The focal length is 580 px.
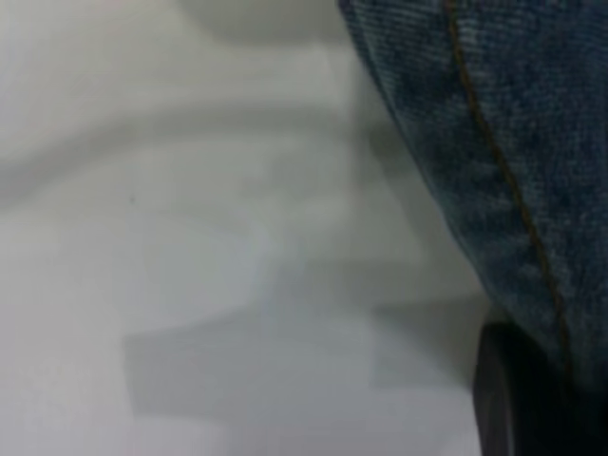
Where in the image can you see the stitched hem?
(501, 156)

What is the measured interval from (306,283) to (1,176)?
6.7 cm

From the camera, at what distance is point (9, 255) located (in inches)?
4.94

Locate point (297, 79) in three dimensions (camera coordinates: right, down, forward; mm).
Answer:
(-3, -31, 115)

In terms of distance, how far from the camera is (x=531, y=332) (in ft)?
0.37

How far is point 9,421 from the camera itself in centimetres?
13.8

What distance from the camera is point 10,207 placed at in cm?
12.2

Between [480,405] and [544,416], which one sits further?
[480,405]

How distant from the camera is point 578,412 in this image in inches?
3.69

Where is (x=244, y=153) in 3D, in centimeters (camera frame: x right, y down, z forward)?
(-1.4, -1.7, 12.0)

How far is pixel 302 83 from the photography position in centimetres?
11.6

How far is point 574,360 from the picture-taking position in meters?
0.11

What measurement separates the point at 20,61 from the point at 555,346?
0.12 m

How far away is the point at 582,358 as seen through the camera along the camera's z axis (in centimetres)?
10.5

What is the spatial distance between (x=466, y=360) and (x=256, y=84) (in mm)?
78
